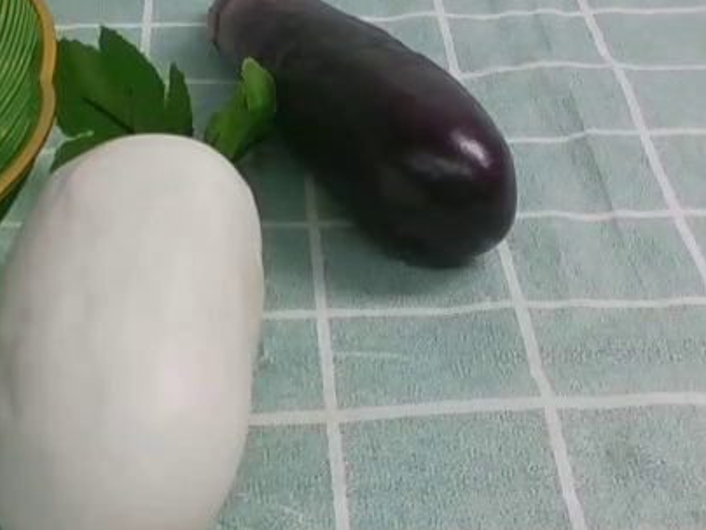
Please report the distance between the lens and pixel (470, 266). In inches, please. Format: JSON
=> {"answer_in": 15.7}
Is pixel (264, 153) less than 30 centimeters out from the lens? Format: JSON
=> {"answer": false}
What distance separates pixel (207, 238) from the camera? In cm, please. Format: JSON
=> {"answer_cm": 33.0}
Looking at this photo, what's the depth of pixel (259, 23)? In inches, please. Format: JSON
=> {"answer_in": 17.6}
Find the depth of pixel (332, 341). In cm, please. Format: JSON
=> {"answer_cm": 37.1}
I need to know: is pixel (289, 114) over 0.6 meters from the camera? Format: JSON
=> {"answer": false}
